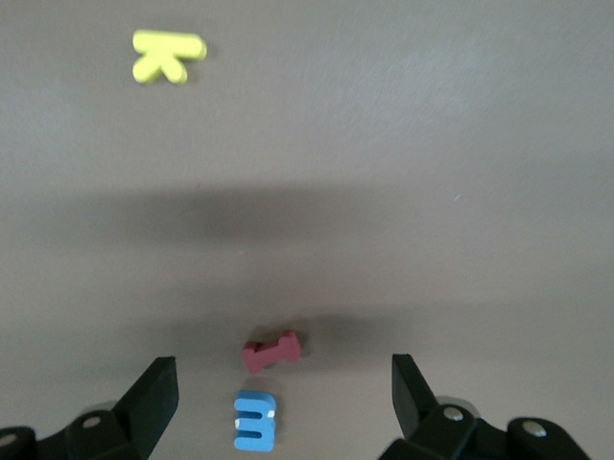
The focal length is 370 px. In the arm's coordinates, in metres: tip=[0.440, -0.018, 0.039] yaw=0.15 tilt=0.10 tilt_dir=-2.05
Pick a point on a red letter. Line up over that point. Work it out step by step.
Red letter: pixel (271, 352)
Where the gripper would land: (294, 319)
Gap right in the picture ~ -0.013 m
Gap up in the picture ~ -0.017 m
Picture right, in the arm's axes = (cos(yaw), sin(yaw)) = (cos(0.15), sin(0.15)) = (0.989, 0.149)
Picture up, in the arm's axes = (-sin(yaw), cos(yaw)) = (-0.149, 0.989)
Move = gap right * picture right + gap up * picture up = -0.013 * (0.989, 0.149) + (-0.017) * (-0.149, 0.989) = (-0.010, -0.019) m
Goal = tip + move = (0.440, -0.018) + (-0.010, -0.019) = (0.430, -0.037) m
Distance to move = sqrt((-0.010)**2 + (-0.019)**2) = 0.021 m
Lined up to begin with (within 0.02 m)? 0.021 >= 0.02, so no
